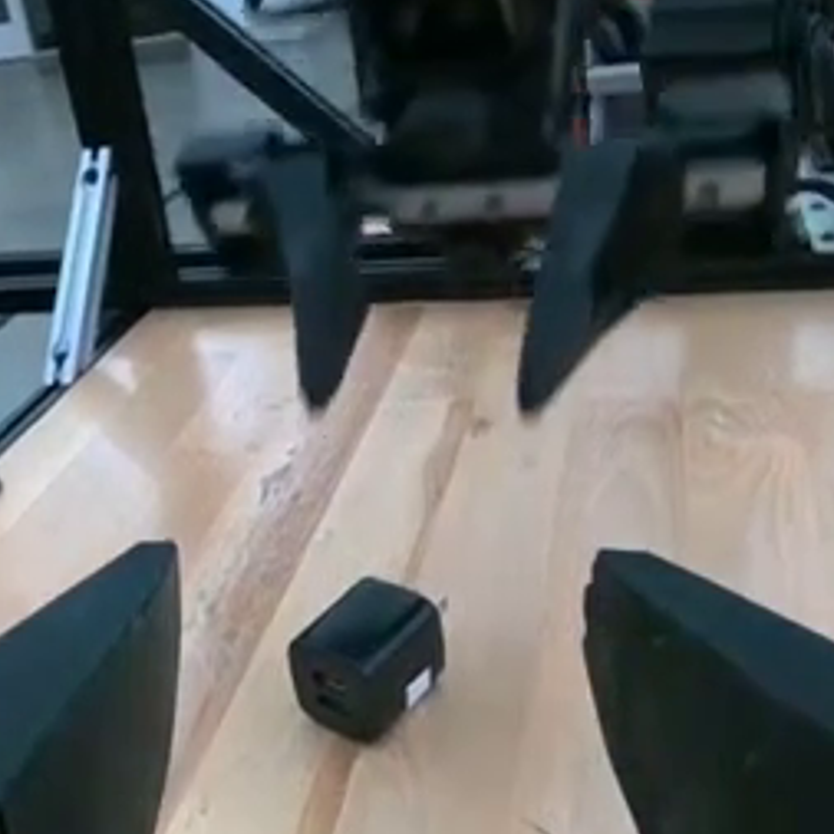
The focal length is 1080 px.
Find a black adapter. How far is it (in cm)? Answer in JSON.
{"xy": [370, 647], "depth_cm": 31.6}
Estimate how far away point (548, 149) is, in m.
0.308
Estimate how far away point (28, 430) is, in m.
0.562
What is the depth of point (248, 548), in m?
0.429
